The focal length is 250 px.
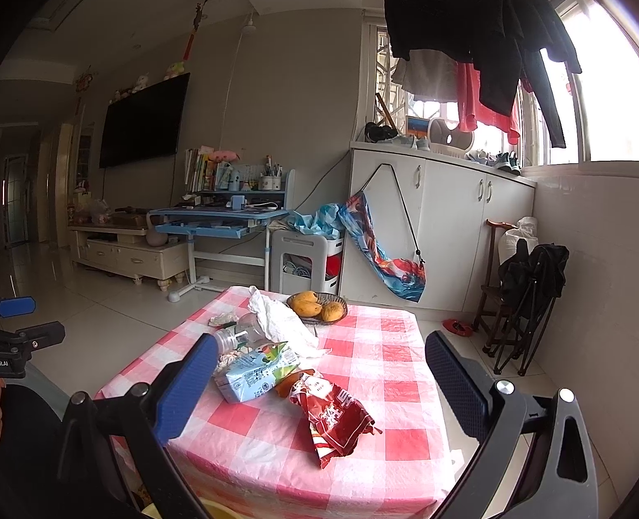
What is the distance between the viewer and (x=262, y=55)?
4.509 ft

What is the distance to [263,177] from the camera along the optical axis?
4.913 ft

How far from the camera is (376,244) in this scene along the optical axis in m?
1.344

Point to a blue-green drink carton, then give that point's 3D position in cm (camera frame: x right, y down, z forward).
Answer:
(256, 370), at (-8.7, 15.1, 31.7)

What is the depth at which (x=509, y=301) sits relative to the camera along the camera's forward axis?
0.909 metres

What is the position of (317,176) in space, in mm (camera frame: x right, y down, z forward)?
(-11, -530, 1568)

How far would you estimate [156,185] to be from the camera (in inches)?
69.55

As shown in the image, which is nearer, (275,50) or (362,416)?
(362,416)

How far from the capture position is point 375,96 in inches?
61.35

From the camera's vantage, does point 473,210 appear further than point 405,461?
Yes

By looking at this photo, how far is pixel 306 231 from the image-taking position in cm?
135.3

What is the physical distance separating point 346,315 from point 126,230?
179.6cm

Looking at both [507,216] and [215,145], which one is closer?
[507,216]

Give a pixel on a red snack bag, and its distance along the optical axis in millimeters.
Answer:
(332, 417), 276 millimeters

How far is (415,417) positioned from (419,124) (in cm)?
179.9

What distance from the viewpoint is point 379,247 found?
4.465 ft

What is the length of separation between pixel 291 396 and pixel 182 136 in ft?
6.722

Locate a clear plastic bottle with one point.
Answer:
(235, 335)

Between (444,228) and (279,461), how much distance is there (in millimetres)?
1376

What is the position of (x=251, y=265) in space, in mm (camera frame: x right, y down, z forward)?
(-481, 42, 1744)

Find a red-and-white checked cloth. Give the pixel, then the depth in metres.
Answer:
(396,360), 0.426 metres
